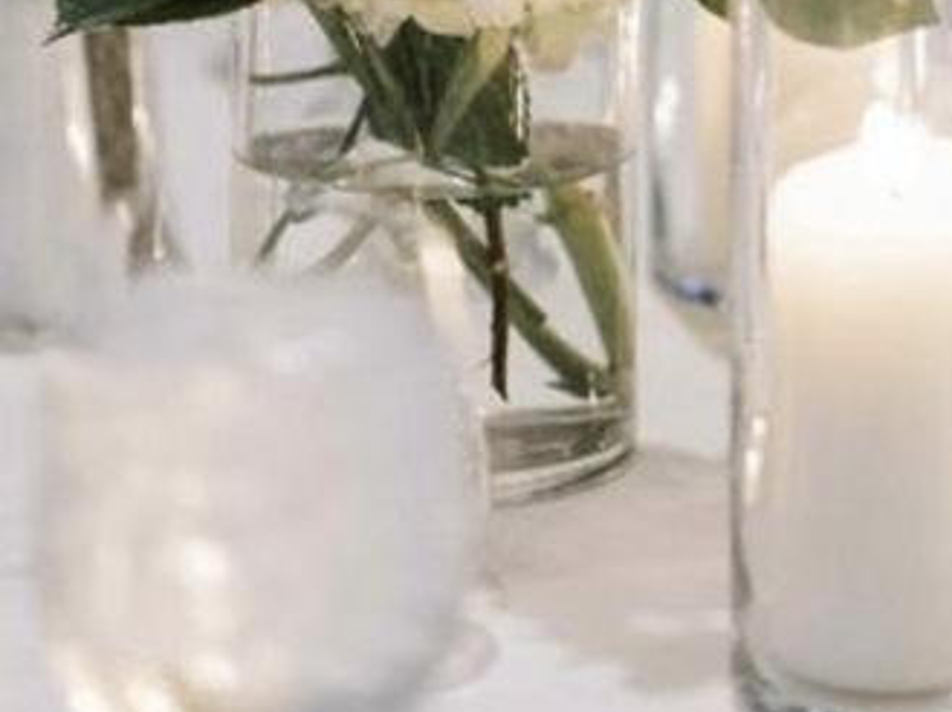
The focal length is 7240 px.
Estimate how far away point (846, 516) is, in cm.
154.2
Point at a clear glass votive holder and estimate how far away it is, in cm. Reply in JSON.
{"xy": [933, 282], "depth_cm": 154.0}
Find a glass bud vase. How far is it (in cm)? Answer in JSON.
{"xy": [461, 206], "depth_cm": 168.8}
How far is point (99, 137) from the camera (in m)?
1.791
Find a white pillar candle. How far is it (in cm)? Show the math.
Position in the image: (895, 415)
Opposite edges: (884, 693), (907, 120)
Apparent span = √((907 - 884)² + (693 - 120)²) = 573 px
Physical span ≈ 12.3 cm
Depth = focal length · physical span / apparent span = 7240 · 12.3 / 573 = 155.4 cm
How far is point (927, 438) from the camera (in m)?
1.545
